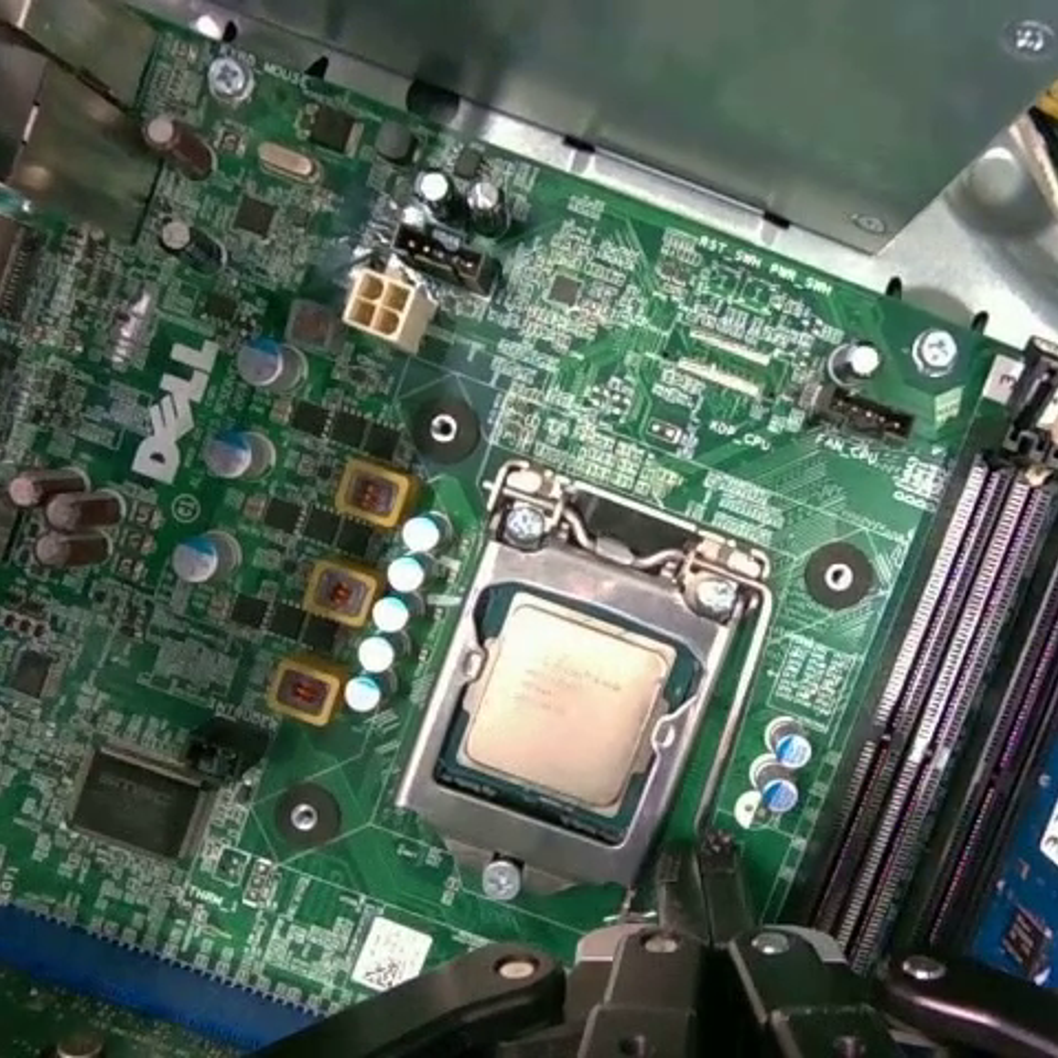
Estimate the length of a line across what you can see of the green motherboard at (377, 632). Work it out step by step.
Real size ≈ 16.0 cm
Edge pixels: (243, 985), (554, 169)
Size in pixels = √((554 - 243)² + (985 - 169)²) = 873 px
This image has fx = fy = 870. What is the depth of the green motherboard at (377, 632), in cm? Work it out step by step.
Distance = focal length × real size / size in pixels = 870 × 16.0 / 873 = 15.9 cm
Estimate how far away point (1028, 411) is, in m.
0.146
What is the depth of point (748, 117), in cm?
12.9
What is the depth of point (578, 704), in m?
0.154
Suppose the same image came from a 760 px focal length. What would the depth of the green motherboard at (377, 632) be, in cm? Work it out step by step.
Distance = focal length × real size / size in pixels = 760 × 16.0 / 873 = 13.9 cm
